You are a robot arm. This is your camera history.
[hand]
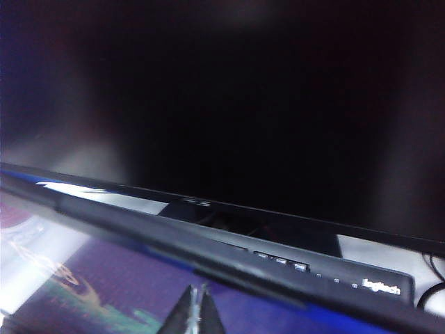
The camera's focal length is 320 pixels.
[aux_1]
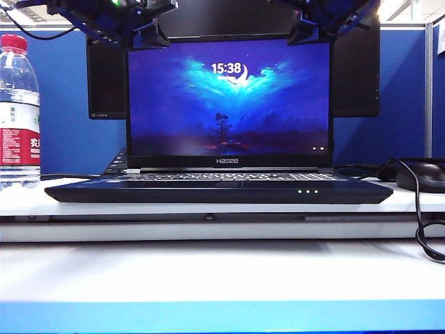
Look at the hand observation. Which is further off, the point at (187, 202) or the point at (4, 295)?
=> The point at (4, 295)
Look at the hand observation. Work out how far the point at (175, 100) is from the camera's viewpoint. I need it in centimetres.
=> Around 22.8 centimetres
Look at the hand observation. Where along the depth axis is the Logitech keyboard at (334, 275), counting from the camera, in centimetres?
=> Around 29.7 centimetres
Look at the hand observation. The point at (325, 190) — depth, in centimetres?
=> Around 22.9 centimetres
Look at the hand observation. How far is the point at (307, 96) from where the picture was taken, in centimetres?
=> Around 19.0 centimetres
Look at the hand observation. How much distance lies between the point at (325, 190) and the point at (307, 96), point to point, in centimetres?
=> Around 7.4 centimetres
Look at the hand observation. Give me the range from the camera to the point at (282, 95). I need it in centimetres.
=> Around 19.5 centimetres
